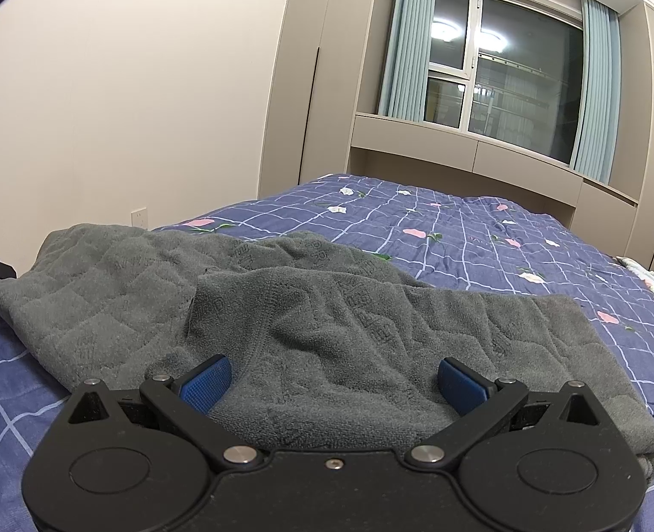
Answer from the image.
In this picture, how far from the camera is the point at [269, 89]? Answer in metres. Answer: 1.716
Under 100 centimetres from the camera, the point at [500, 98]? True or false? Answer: False.
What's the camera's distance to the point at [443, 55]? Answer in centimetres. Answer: 189.5
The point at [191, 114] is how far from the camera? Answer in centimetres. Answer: 122.4
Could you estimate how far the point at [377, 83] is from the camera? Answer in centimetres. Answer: 192.2
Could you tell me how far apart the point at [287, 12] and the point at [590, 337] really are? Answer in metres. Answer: 2.180
